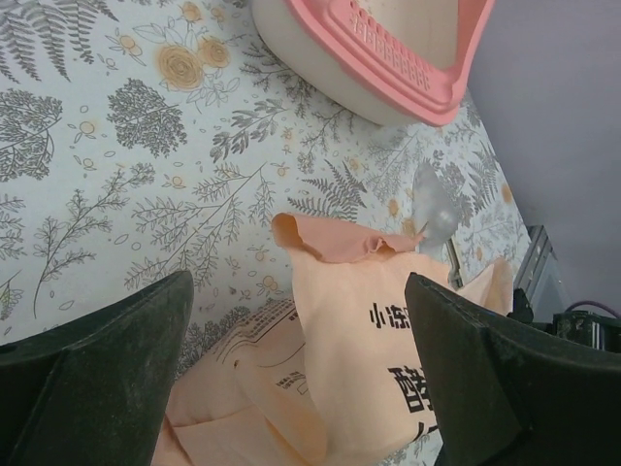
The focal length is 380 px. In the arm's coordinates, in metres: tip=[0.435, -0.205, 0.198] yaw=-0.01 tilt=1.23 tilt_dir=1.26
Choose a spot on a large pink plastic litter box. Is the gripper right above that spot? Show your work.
Large pink plastic litter box: pixel (404, 75)
Going straight down, the gripper lands at: (153, 304)
Error right in the image: about 0.188 m
Error up in the image: about 0.226 m
Image right, in the arm's axes = (cos(yaw), sin(yaw)) = (cos(-0.01), sin(-0.01)) = (1.000, -0.010)
Image up, in the arm's axes = (-sin(yaw), cos(yaw)) = (0.010, 1.000)
Move = error right * image right + error up * image up = 0.188 * (1.000, -0.010) + 0.226 * (0.010, 1.000) = (0.190, 0.224) m
Goal = tip + move = (0.435, -0.205) + (0.190, 0.224) = (0.625, 0.019) m
Length of the move = sqrt(0.190^2 + 0.224^2) = 0.294 m
Lined up (within 0.02 m)? 0.294 >= 0.02, so no
